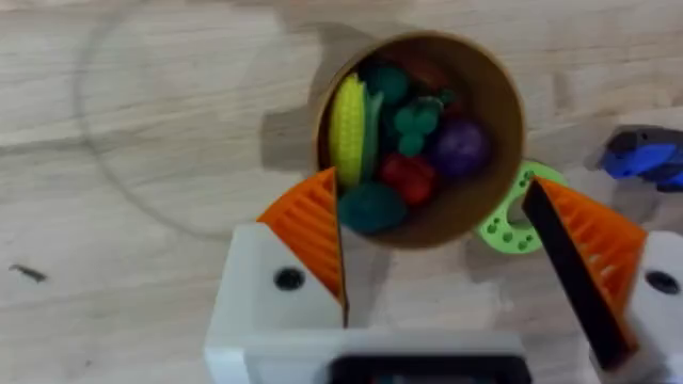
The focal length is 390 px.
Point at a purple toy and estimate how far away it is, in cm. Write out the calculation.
Position in the image: (460, 144)
Opposite edges: (436, 168), (482, 130)
Apparent span = √((482 − 436)² + (168 − 130)²) = 60 px
Real span ≈ 3.9 cm
Depth = focal length × real span ÷ apparent span = 390 × 3.9 ÷ 60 = 25.4 cm
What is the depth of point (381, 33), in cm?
32.3
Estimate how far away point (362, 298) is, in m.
0.373
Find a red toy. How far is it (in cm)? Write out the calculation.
Position in the image: (407, 174)
Opposite edges: (397, 190), (424, 159)
Apparent span = √((424 − 397)² + (190 − 159)²) = 41 px
Real span ≈ 3.0 cm
Depth = focal length × real span ÷ apparent span = 390 × 3.0 ÷ 41 = 28.5 cm
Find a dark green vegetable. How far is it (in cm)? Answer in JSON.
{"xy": [371, 206], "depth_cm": 27.5}
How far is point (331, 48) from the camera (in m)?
0.322
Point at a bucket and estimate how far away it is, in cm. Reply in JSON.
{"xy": [496, 96], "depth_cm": 26.6}
